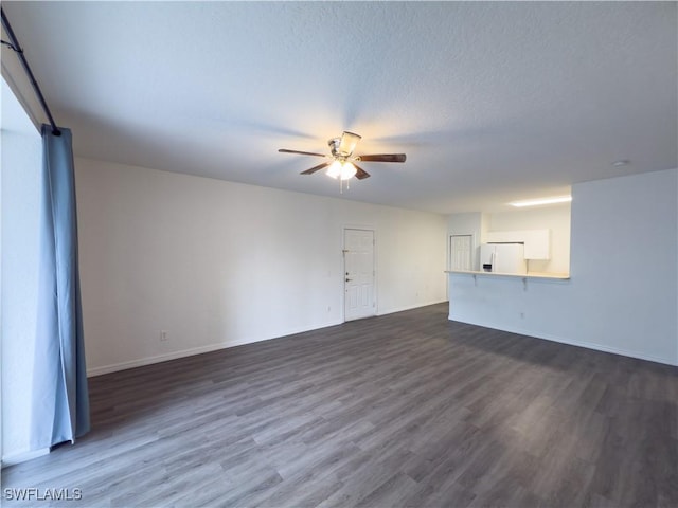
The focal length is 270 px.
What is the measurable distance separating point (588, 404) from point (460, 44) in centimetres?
348

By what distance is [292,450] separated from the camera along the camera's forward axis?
6.88 feet

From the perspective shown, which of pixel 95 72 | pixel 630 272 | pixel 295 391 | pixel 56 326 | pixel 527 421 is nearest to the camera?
pixel 95 72

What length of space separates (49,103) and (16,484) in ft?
8.82

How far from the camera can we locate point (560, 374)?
3.37 meters

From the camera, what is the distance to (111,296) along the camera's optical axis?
11.3ft

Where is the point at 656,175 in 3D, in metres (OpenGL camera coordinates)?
(4.38, 1.09, -3.69)

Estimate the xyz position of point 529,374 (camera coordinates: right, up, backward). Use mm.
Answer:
(2400, -1517, -3375)

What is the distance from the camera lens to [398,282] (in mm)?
7023

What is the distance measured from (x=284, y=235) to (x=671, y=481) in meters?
4.86

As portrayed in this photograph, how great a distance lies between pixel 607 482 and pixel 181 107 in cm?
404

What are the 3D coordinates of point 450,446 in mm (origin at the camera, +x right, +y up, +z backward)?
(890, -1531, -2129)

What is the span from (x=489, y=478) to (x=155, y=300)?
164 inches

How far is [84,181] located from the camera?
3266mm

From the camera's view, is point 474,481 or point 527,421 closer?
point 474,481

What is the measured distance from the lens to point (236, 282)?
4.41 meters

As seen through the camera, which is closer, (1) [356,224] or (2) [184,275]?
(2) [184,275]

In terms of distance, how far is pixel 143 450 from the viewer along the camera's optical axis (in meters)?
2.09

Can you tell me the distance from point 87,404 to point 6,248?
1376 mm

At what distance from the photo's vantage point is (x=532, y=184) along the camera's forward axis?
4.38 meters

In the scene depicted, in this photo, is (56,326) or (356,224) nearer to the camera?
(56,326)

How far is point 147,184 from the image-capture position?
3.67 meters

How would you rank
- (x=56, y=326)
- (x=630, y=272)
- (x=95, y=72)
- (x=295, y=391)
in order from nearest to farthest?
(x=95, y=72), (x=56, y=326), (x=295, y=391), (x=630, y=272)
